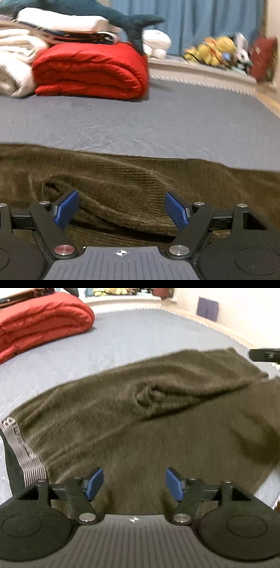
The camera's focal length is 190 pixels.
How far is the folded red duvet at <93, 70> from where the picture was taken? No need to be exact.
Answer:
Around 83 cm.
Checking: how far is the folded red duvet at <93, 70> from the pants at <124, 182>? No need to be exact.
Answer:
Just about 61 cm.
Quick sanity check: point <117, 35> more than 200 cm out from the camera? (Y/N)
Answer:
N
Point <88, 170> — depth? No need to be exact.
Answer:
43 cm, roughly.
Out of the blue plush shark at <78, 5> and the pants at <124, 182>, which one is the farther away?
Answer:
Looks like the blue plush shark.
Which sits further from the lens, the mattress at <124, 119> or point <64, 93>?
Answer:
Probably point <64, 93>.
